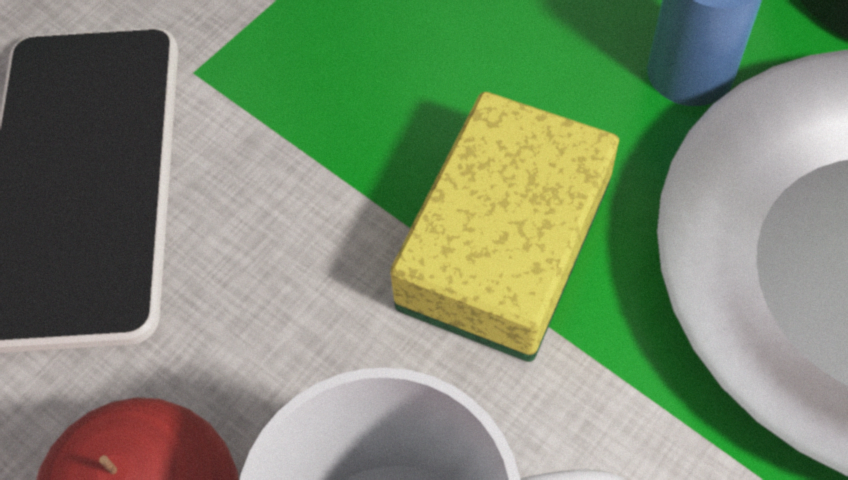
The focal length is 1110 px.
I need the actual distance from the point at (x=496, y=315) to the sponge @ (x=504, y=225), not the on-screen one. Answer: 3.5 cm
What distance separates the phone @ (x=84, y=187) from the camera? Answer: 45.0 cm
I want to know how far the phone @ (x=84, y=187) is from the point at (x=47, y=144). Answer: 2.8 cm
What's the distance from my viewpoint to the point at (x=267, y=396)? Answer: 41.2 cm
